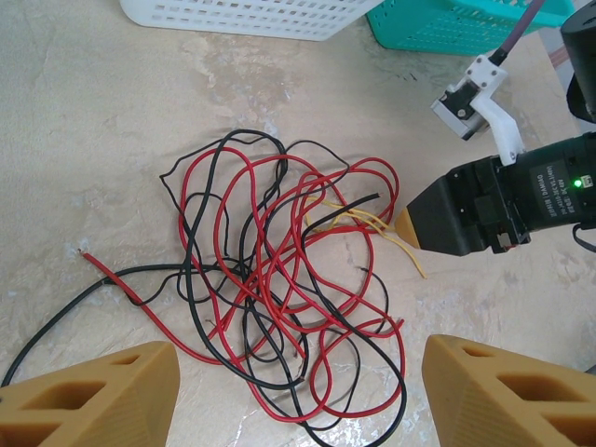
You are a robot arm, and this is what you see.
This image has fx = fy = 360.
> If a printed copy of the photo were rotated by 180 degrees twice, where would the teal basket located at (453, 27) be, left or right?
right
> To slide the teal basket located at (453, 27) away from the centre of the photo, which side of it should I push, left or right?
left
